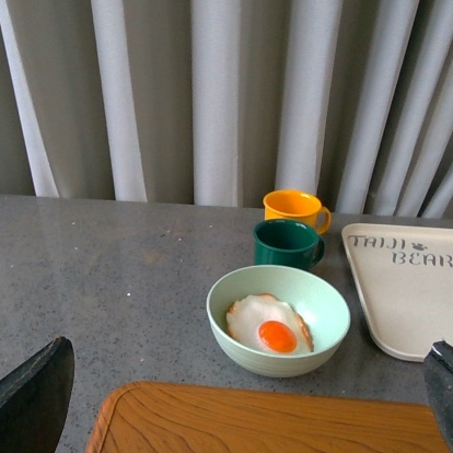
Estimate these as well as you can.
How far does the hand have to reach forward to get level with the wooden board seen at 176,449? 0.129 meters
In the tool frame, what's the up-or-down component of the offset to the wooden board seen at 176,449 from the tool axis? Down by 0.209 meters
Does the wooden board seen at 176,449 appear on the right-hand side relative to the gripper? Reply YES or NO. NO
